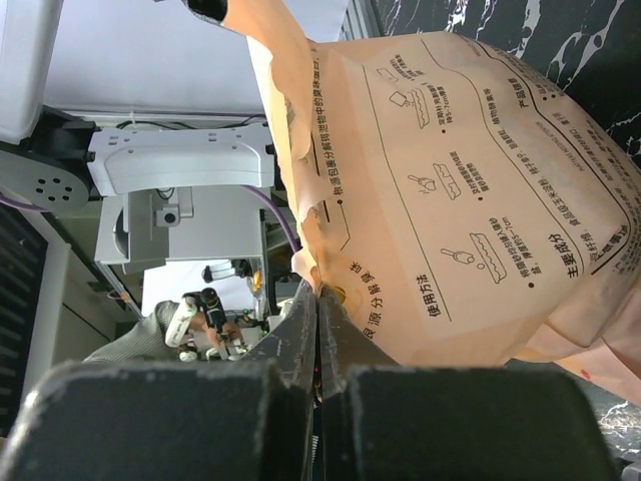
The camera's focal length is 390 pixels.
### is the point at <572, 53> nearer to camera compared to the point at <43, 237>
yep

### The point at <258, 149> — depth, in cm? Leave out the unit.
43.5

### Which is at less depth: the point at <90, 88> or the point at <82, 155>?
point at <82, 155>

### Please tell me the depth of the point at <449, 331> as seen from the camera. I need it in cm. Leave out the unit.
13.7

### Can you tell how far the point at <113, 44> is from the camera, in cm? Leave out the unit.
64.4

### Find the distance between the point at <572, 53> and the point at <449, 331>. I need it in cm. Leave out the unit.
20.6

